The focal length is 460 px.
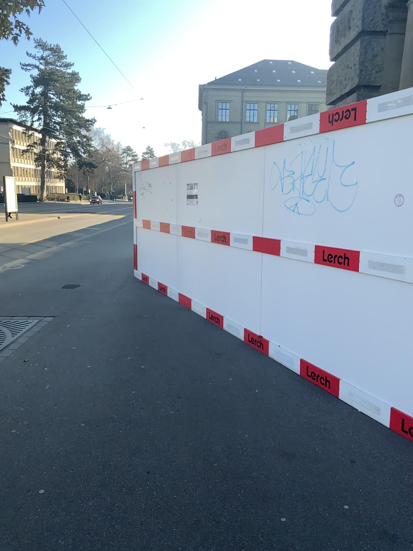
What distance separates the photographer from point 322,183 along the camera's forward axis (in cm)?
352

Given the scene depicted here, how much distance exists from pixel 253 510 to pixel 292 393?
4.72 ft

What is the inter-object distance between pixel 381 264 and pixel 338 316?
24.4 inches

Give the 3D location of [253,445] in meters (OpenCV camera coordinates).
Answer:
(0.30, 1.08, 2.81)

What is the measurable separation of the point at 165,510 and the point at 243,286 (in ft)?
9.31

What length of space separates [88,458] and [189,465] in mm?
598

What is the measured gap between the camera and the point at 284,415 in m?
3.22

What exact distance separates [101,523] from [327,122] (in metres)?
2.94

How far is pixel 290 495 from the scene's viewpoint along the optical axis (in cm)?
232

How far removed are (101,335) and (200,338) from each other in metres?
1.05

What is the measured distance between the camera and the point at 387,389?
9.81 feet

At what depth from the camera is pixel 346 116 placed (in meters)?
3.19

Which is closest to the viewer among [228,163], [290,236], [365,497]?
[365,497]

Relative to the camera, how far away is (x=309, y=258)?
147 inches

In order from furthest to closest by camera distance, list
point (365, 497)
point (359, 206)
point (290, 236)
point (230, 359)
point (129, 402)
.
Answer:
1. point (230, 359)
2. point (290, 236)
3. point (129, 402)
4. point (359, 206)
5. point (365, 497)

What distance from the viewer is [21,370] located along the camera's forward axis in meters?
4.05

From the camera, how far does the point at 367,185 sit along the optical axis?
3059 mm

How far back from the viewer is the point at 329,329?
357cm

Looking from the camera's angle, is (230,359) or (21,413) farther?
(230,359)

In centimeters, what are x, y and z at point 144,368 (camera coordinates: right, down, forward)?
(-55, 88, 407)

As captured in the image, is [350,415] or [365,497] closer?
[365,497]

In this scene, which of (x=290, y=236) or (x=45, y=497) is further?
(x=290, y=236)

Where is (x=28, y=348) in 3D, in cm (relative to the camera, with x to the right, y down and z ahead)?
(-177, 79, 455)
